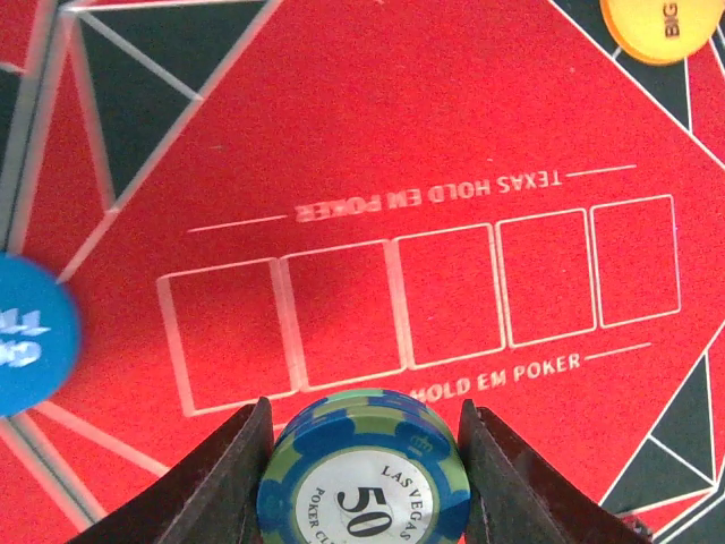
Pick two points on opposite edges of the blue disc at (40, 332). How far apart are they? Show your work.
Physical size ≈ 3.9 cm
Endpoints: (40, 268), (40, 401)
Size in pixels = 401 − 268 = 133 px
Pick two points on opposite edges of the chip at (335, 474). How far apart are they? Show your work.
Physical size ≈ 3.7 cm
Endpoints: (264, 474), (466, 474)
Size in pixels = 466 − 264 = 202 px
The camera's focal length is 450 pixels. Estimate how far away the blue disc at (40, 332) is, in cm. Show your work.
Distance from the camera = focal length × physical size / size in pixels = 450 × 3.9 / 133 = 13.2 cm
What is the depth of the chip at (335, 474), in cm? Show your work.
Distance from the camera = focal length × physical size / size in pixels = 450 × 3.7 / 202 = 8.2 cm
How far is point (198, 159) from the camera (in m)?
0.135
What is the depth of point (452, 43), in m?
0.146
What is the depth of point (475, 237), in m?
0.153
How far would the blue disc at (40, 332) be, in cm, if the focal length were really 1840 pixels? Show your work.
Distance from the camera = focal length × physical size / size in pixels = 1840 × 3.9 / 133 = 54.0 cm
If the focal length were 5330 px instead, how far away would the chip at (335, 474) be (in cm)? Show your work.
Distance from the camera = focal length × physical size / size in pixels = 5330 × 3.7 / 202 = 97.6 cm
